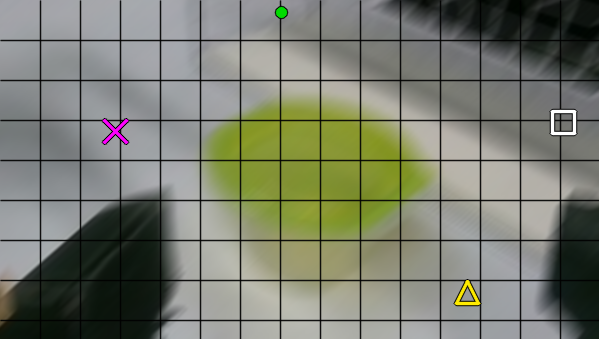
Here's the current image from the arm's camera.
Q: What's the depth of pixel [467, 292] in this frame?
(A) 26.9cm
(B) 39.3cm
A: (A)
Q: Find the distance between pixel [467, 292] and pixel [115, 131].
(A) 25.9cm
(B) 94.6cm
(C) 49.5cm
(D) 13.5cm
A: (A)
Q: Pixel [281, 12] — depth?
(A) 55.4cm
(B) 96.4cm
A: (A)
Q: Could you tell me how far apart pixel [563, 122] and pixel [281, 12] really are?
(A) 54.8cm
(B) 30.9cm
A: (B)
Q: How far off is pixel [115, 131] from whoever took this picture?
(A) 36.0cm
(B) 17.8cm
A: (A)
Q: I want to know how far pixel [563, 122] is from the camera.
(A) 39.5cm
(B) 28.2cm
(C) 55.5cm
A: (A)
